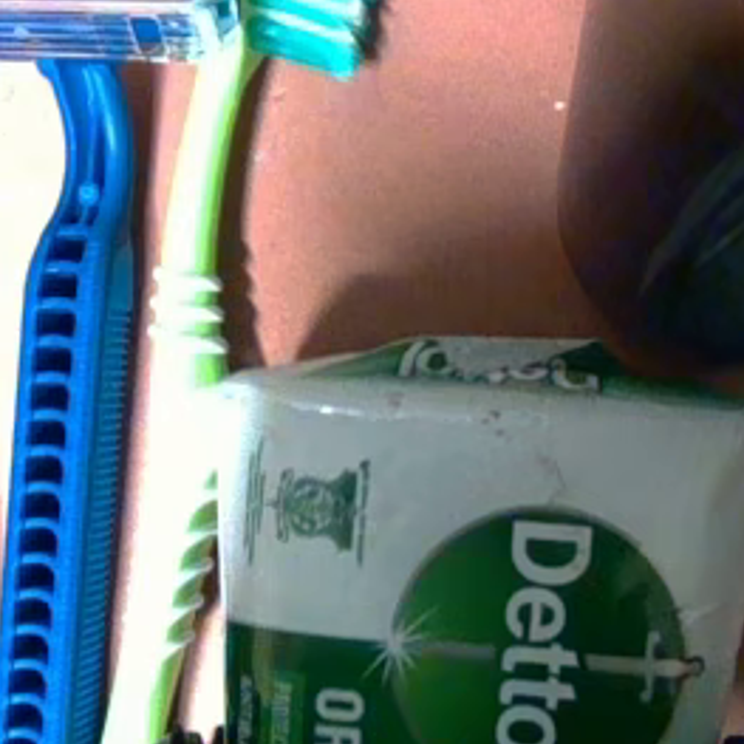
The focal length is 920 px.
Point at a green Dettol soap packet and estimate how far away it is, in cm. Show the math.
Location: (496, 504)
Edges: (228, 661), (734, 667)
Size in pixels = sqrt((734 - 228)**2 + (667 - 661)**2) = 506 px
True size ~ 4.6 cm
Distance = focal length * true size / size in pixels = 920 * 4.6 / 506 = 8.4 cm
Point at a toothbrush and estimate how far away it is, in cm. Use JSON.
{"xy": [292, 21], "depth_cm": 10.1}
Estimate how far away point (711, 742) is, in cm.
8.4
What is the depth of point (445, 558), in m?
0.08
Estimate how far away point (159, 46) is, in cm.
9.8
